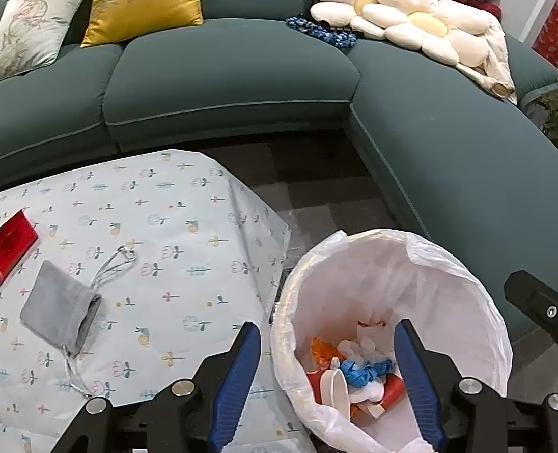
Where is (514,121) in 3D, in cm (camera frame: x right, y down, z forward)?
(72.4, -35.2, 74.5)

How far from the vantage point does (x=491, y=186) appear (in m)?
0.547

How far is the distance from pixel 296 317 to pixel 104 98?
0.703m

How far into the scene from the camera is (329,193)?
3.395 feet

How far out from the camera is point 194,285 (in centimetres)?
30.7

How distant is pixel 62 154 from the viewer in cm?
68.9

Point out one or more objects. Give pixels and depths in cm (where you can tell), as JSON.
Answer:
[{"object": "floral tablecloth", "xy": [161, 239], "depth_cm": 33.6}, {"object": "red packet", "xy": [7, 245]}, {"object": "orange scrap", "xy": [321, 348], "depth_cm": 42.2}, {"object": "red-and-white paper cup", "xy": [336, 387], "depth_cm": 34.5}, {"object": "grey drawstring pouch", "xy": [62, 314], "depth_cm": 25.9}, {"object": "trash bin", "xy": [477, 300], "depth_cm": 30.3}]

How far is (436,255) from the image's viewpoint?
1.086ft

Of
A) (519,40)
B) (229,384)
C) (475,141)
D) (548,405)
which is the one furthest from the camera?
(519,40)

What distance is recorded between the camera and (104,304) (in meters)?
0.282

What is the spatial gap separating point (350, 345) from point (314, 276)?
19.1 centimetres

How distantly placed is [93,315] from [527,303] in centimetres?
35.5

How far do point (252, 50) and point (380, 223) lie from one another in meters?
0.661

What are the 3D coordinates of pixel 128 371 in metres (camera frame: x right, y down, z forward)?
(-0.145, 0.130, 0.245)

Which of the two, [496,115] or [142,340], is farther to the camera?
[496,115]

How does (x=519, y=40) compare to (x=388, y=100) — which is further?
(x=519, y=40)

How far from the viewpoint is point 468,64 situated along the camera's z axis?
0.910 m

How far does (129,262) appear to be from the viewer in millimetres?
315
